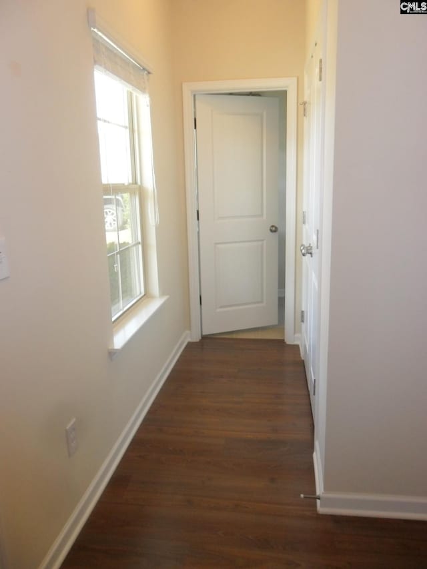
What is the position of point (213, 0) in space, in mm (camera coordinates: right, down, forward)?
(2, -2128, 3463)

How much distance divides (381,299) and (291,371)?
1711 millimetres

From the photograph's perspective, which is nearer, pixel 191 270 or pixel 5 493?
pixel 5 493

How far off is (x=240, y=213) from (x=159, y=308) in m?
1.32

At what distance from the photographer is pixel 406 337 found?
69.3 inches

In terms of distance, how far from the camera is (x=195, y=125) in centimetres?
369

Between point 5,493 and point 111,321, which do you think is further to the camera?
point 111,321

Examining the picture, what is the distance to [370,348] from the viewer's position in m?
1.79

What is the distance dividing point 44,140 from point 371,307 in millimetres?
1330

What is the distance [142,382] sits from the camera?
276 cm

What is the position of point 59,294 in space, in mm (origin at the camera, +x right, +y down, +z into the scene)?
(-566, 37, 1703)

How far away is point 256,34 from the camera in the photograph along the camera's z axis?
11.4ft

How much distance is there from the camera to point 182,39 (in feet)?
11.6

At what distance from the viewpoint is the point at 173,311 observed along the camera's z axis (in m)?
3.57

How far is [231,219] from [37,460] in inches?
108

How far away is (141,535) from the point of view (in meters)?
1.82

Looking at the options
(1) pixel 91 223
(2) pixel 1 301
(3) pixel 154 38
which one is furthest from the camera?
(3) pixel 154 38

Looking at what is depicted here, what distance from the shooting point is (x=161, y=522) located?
1.89m

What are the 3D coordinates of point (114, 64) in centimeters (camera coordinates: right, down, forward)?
(-49, -108, 227)

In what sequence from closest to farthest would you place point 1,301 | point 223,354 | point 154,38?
point 1,301 → point 154,38 → point 223,354

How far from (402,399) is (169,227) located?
2114 mm

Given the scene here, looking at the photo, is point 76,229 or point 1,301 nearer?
point 1,301

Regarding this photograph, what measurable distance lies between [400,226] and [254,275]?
2469 mm
